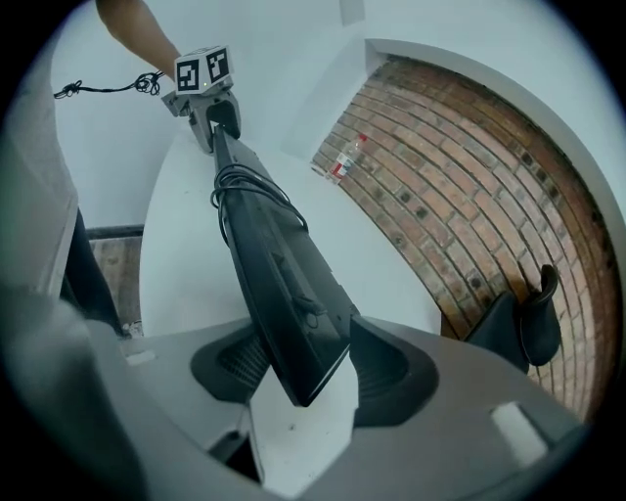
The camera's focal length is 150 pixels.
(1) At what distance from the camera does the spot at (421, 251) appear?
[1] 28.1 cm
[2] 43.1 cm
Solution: [2]
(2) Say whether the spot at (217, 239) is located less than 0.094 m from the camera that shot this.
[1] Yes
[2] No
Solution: [2]
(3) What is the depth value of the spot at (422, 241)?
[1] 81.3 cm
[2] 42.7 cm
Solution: [2]
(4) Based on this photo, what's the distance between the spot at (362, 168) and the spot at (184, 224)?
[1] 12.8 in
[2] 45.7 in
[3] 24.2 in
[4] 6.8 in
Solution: [3]
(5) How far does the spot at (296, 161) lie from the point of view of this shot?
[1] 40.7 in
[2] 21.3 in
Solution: [2]
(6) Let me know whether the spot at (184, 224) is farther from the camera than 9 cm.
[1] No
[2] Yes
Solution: [2]
